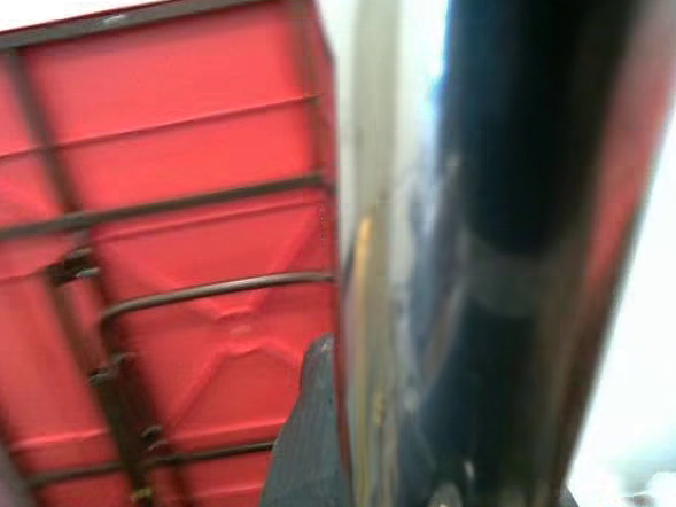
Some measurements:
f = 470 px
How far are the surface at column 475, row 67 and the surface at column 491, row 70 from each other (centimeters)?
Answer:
0.3 centimeters.
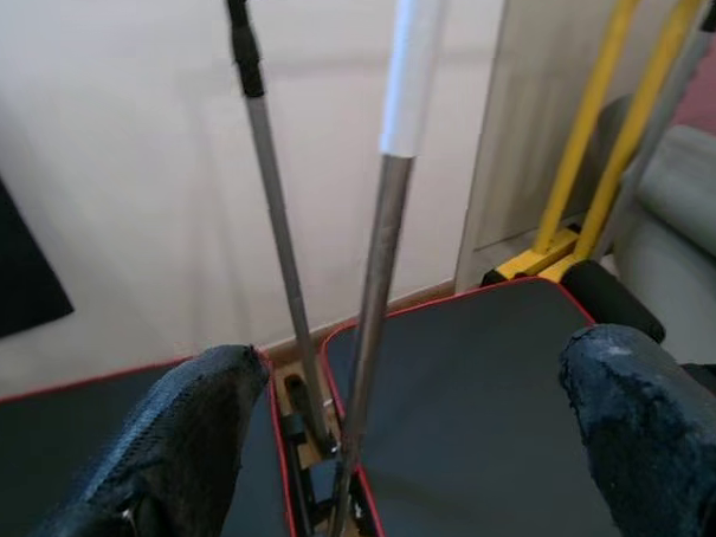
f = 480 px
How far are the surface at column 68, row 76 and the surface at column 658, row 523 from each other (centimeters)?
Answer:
66.0 centimeters.
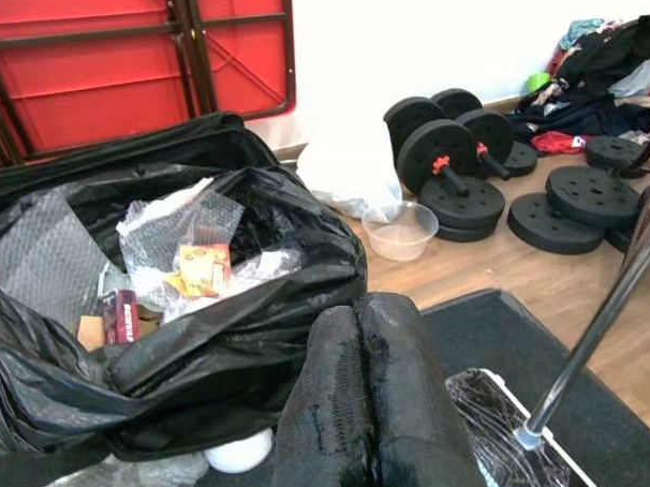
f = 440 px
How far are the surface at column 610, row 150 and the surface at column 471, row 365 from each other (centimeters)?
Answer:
87.0 centimeters.
